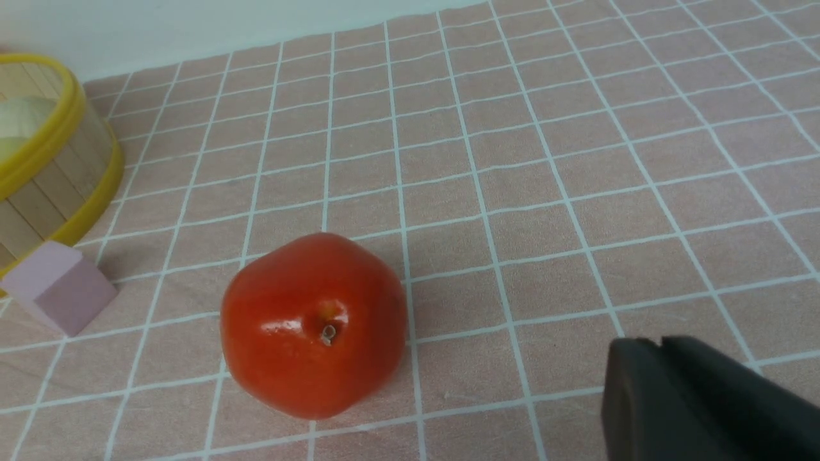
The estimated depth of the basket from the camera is 371 millimetres.
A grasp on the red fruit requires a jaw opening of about 78 millimetres.
